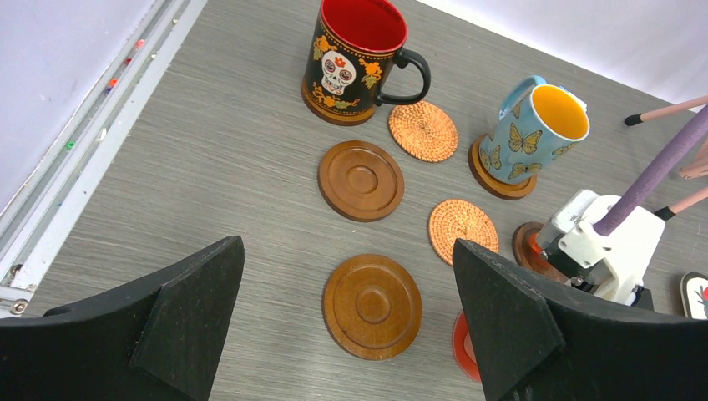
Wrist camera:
(1) Is the claim 'the red coaster at (465, 363) is not on the left side of the photo' correct?
Solution: Yes.
(2) If this photo were printed on thin paper and viewed from the front, which side would the blue mug at (542, 127) be on, right or left?
Solution: Right.
